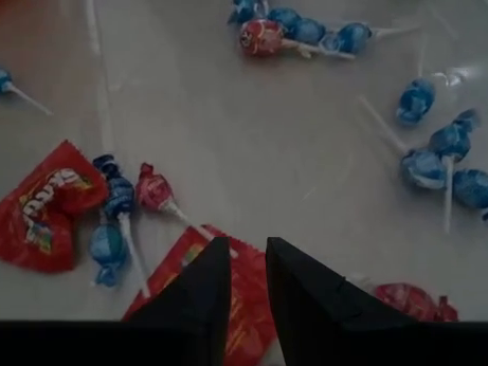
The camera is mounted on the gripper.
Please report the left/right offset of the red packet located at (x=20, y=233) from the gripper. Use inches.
4.8 inches left
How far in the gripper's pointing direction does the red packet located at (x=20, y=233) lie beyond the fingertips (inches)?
3.0 inches
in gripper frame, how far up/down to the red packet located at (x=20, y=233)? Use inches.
1.3 inches down
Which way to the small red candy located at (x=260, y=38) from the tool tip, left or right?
Right
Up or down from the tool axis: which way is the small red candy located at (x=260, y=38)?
Up
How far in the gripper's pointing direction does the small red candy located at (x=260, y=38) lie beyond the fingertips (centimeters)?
18.1 centimeters
